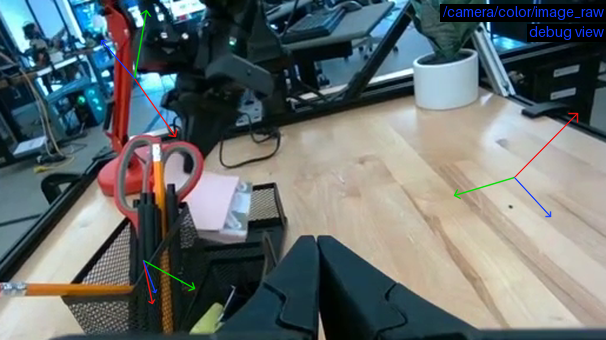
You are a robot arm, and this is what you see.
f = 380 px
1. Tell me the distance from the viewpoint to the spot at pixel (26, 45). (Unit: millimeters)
3596 mm
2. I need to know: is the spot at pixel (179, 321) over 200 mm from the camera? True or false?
True
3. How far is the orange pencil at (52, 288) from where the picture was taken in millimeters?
217 mm
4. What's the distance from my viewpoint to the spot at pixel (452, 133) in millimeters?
544 mm
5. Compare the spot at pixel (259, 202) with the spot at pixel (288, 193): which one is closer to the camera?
The spot at pixel (259, 202)
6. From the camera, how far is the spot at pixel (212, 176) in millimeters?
384 mm
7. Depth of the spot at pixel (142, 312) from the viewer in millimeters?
254 mm
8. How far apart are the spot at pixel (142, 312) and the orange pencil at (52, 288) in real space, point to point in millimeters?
61 mm
